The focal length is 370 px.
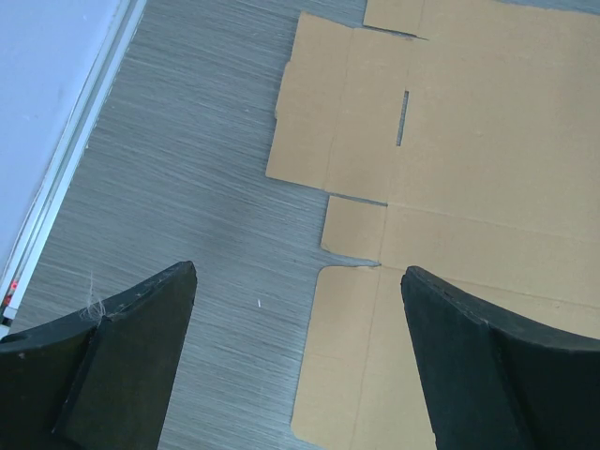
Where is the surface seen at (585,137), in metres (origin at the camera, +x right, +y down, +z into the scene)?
(0.285, -0.089, 0.362)

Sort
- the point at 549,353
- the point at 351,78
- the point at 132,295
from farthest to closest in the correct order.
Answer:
the point at 351,78 > the point at 132,295 > the point at 549,353

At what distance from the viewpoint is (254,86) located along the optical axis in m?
0.375

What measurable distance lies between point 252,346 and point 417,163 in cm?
23.8

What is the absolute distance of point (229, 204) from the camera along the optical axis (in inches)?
14.17

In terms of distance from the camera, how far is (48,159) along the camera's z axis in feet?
1.248

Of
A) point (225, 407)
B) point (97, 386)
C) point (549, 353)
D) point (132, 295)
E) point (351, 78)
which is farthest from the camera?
point (351, 78)

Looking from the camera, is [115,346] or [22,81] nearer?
[115,346]

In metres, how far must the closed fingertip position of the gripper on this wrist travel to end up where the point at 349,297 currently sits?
0.209

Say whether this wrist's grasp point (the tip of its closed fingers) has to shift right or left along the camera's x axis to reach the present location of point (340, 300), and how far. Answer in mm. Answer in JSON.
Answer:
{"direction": "right", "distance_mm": 40}

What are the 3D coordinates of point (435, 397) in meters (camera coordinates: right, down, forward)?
(0.043, 0.054, 0.115)

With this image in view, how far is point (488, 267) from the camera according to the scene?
0.348m

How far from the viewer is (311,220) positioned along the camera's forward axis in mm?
357

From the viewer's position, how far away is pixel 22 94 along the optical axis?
34.5cm

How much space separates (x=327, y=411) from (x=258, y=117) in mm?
290

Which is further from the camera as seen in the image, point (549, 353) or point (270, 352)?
point (270, 352)

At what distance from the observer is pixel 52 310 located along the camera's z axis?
35.1 centimetres

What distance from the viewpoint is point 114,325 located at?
0.287ft

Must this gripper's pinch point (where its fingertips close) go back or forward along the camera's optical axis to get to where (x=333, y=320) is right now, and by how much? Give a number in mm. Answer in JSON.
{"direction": "forward", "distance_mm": 195}

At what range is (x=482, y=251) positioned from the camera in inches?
13.78

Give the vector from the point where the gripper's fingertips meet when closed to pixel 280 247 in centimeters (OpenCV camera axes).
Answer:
(-1.7, 0.3, 20.4)

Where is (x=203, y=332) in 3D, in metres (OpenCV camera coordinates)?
(-0.091, 0.100, 0.346)

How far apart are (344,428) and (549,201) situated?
0.962ft

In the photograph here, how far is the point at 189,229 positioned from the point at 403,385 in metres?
0.250

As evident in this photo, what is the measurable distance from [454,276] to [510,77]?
0.699ft

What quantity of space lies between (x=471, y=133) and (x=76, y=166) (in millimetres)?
397
